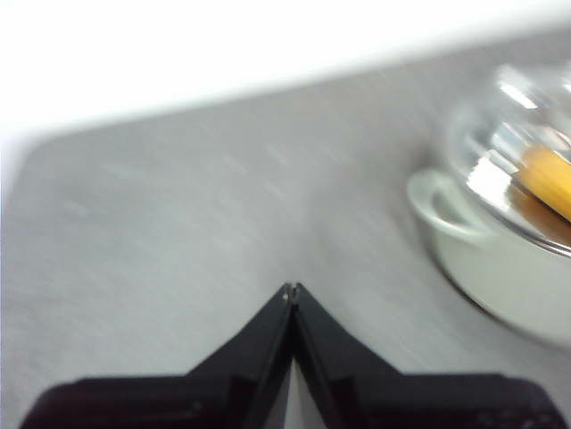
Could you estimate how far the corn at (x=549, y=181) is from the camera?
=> 40.3cm.
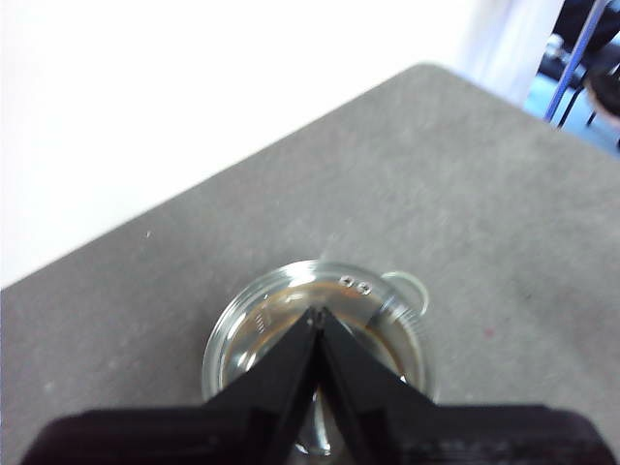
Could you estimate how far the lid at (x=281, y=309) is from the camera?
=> 52.4cm.
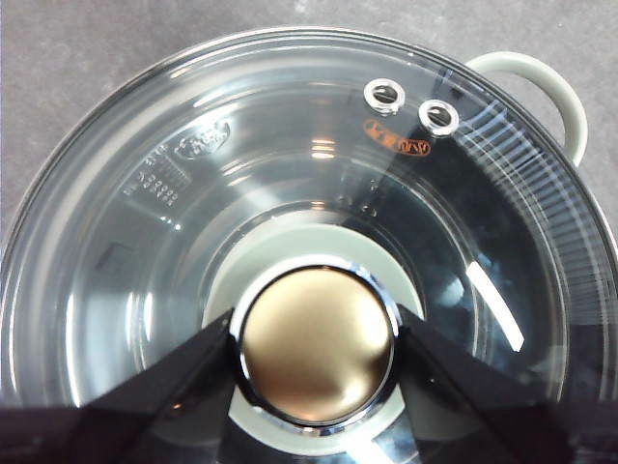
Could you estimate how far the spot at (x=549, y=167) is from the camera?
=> 16.6cm.
